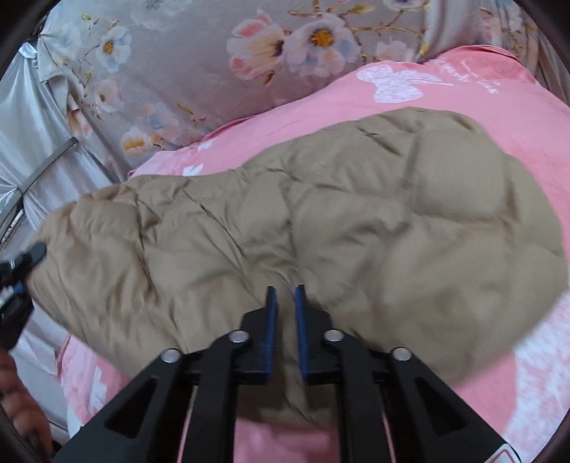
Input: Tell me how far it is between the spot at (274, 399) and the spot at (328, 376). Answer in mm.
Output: around 54 mm
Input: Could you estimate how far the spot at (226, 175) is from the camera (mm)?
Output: around 236 mm
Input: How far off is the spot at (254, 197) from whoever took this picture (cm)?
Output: around 19.2 cm
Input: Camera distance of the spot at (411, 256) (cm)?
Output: around 10.5 cm
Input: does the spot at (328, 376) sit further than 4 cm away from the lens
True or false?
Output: true
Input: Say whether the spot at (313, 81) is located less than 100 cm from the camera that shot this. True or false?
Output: true
